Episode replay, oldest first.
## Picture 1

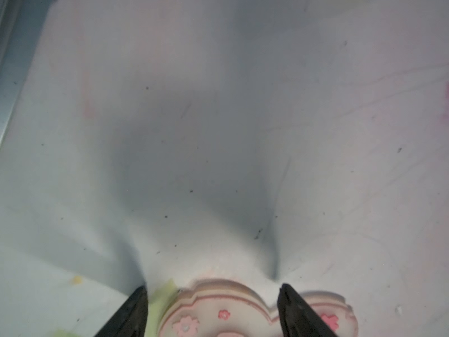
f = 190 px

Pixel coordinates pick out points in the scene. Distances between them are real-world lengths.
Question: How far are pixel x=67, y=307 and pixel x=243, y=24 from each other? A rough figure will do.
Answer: around 6 in

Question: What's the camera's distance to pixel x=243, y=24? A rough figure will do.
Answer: around 3 in

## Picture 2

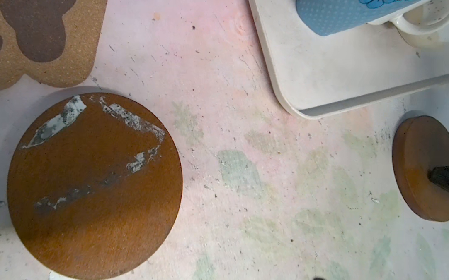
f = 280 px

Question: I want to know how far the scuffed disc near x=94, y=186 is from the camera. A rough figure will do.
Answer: around 6 in

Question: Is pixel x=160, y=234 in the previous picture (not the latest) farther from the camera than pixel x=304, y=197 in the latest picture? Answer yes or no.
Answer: no

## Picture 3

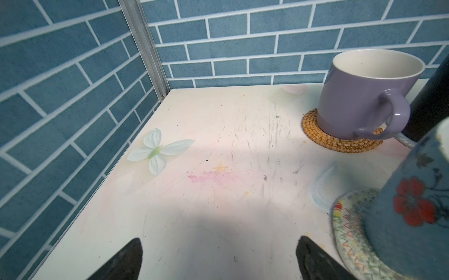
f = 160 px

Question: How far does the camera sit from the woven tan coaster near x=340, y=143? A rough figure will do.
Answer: around 9 in

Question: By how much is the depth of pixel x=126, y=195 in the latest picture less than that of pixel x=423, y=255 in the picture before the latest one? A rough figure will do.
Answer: 5 in

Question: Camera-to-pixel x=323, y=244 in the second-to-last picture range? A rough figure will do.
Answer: around 11 in

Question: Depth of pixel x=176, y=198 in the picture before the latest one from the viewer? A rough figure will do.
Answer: around 8 in

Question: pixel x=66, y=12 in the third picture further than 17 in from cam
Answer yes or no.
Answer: no

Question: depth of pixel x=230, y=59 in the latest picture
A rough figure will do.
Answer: around 16 in

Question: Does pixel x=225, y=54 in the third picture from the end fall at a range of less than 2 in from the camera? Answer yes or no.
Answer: no

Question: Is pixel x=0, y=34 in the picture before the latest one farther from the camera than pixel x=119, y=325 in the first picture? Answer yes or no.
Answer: yes

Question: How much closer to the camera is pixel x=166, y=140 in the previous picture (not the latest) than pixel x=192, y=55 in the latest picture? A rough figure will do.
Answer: 9 in

